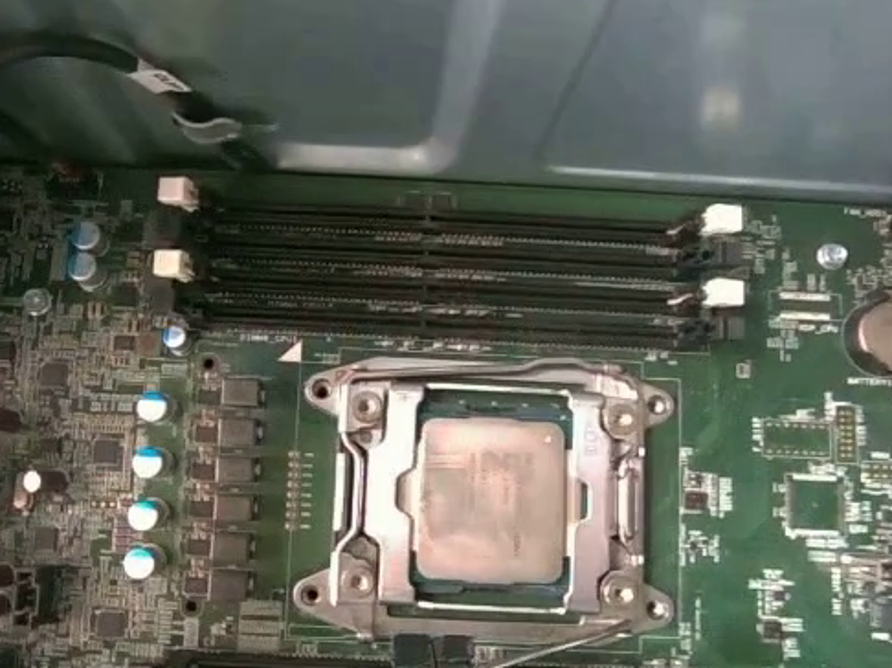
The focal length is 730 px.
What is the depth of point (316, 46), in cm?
16.0
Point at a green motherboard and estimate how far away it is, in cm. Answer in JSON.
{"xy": [812, 494], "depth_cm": 20.2}
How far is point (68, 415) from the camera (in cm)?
20.0
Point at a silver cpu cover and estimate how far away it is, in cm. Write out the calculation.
Location: (492, 525)
Opposite edges: (336, 499), (640, 502)
Apparent size = √((640 − 336)² + (502 − 499)²) = 304 px
Physical size ≈ 8.2 cm
Depth = focal length × physical size ÷ apparent size = 730 × 8.2 ÷ 304 = 19.7 cm
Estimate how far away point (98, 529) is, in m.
0.20
